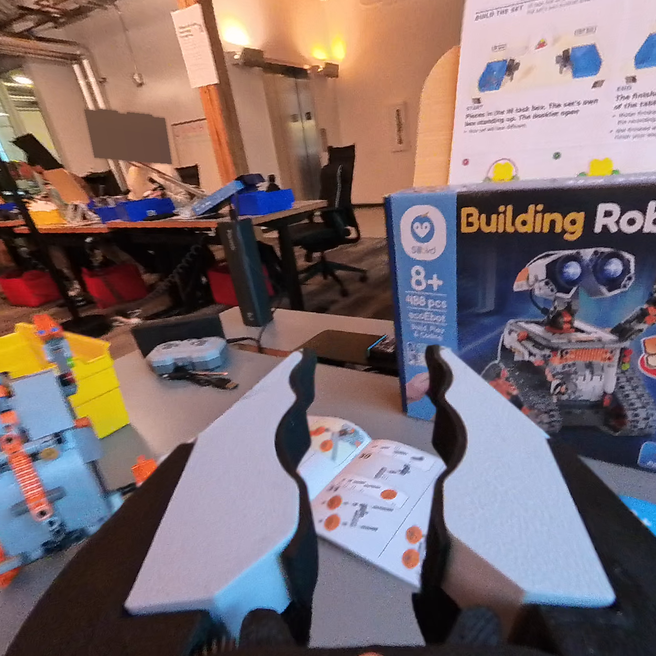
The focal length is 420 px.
**Question:** is the spot at pixel <128, 606> closer than 8 cm to the camera
(Y/N)
**Answer:** Y.

**Question:** Work out how far the booklet @ <364, 488> is from the camera's viewpoint. Use cm. Number only.
**Answer:** 34.2

**Question:** In this image, which is closer: the spot at pixel <61, 199> or the spot at pixel <62, 472>?
**Answer:** spot at pixel <62, 472>

**Question:** Looking at this photo, is the spot at pixel <146, 206> or the spot at pixel <92, 406> farther from where the picture was taken?
**Answer:** spot at pixel <146, 206>

**Question:** Camera-to-spot at pixel <638, 125> range in cm? Number only.
**Answer:** 36.0

